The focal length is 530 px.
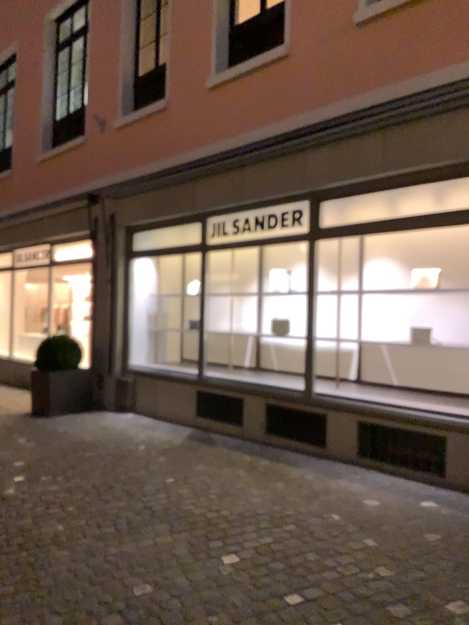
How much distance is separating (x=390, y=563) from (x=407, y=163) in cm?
290

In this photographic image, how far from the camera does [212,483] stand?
396 centimetres

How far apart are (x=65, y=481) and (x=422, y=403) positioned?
2.95m

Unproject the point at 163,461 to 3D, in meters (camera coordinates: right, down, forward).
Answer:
(-0.60, 1.34, 4.52)

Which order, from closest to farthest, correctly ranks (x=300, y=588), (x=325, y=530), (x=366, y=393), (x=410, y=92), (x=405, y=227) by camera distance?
1. (x=300, y=588)
2. (x=325, y=530)
3. (x=410, y=92)
4. (x=405, y=227)
5. (x=366, y=393)

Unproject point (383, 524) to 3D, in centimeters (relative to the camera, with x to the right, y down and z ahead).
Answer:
(91, 133, 319)

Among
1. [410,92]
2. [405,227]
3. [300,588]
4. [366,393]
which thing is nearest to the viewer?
[300,588]

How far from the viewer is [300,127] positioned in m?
4.78

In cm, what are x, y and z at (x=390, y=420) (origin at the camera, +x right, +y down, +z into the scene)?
(129, 94, 434)

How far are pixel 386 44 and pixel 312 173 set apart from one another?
3.88ft

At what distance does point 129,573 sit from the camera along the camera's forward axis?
2.66 m

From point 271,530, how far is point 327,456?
5.40 ft

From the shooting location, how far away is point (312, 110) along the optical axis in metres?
4.79

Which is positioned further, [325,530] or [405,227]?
[405,227]

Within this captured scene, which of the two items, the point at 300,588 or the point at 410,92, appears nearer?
the point at 300,588

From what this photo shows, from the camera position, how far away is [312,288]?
4977 millimetres

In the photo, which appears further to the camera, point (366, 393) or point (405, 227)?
point (366, 393)

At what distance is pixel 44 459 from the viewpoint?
15.2 feet

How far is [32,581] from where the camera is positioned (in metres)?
2.60

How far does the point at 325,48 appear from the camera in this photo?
15.6ft

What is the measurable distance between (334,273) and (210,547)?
2827 mm

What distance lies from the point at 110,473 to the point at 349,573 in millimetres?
2219

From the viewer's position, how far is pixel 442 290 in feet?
15.0
